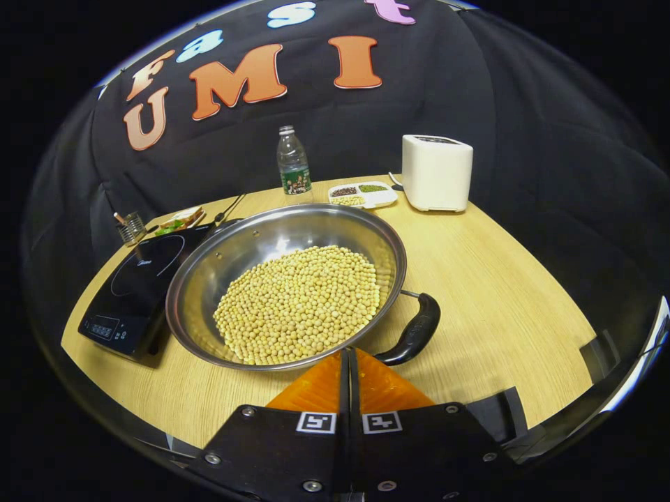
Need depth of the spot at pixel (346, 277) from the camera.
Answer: 27.2 cm
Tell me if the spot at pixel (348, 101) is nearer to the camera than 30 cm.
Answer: no
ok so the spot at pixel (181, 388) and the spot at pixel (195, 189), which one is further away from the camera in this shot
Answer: the spot at pixel (195, 189)
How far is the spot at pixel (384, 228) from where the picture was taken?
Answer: 25.8 cm
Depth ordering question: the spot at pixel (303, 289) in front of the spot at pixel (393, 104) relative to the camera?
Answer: yes
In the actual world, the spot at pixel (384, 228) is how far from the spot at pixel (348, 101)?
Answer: 62.6 cm
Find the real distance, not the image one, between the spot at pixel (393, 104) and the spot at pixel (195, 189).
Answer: 79.9 cm
